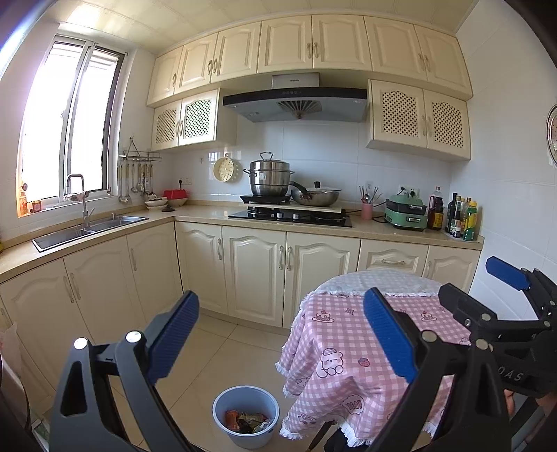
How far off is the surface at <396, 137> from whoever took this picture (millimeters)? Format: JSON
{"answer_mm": 1101}
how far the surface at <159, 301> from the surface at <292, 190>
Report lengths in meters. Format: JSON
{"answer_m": 1.180}
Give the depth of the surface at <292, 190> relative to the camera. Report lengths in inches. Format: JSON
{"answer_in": 53.8}
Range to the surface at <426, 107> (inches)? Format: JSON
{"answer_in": 38.6}
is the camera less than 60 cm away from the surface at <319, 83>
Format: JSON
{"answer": false}
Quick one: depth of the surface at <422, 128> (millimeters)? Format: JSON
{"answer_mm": 1031}
